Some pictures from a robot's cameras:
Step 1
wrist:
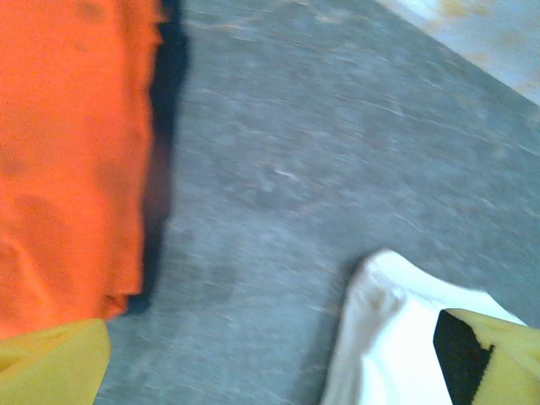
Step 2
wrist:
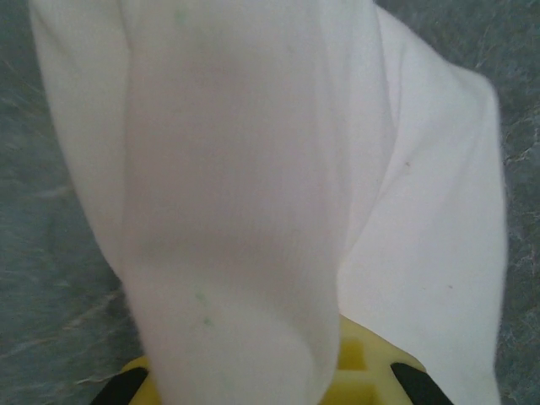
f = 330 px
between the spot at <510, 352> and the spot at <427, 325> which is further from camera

The spot at <510, 352>.

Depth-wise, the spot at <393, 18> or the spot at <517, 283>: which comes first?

The spot at <393, 18>.

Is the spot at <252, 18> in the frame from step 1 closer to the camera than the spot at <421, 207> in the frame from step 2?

No.

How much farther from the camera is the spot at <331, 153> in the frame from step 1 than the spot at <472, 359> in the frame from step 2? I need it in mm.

126 mm.

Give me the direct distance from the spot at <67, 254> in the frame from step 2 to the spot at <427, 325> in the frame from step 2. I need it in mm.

Approx. 171 mm.

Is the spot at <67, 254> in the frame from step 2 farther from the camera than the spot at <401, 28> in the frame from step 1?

No.

